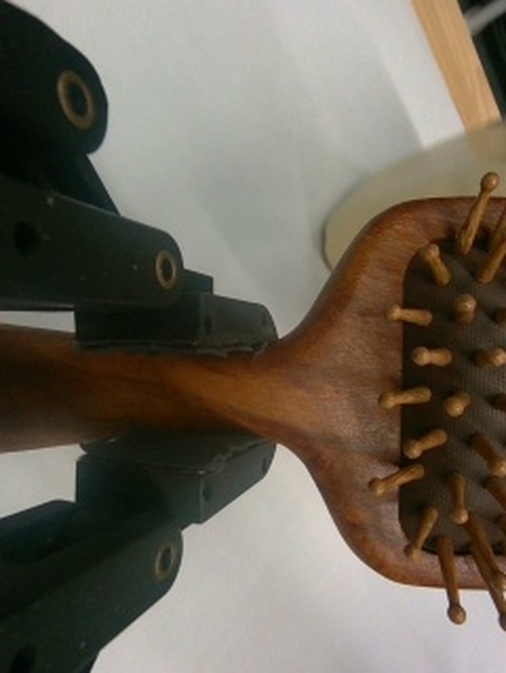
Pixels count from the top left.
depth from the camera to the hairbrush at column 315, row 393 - 7.9 cm
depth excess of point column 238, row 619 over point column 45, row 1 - 4.2 cm
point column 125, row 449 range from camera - 7.7 cm
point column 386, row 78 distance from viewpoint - 30.0 cm
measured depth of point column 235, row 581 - 22.7 cm
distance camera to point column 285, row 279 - 24.9 cm
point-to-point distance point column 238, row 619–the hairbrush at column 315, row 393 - 20.0 cm
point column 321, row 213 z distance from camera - 26.5 cm
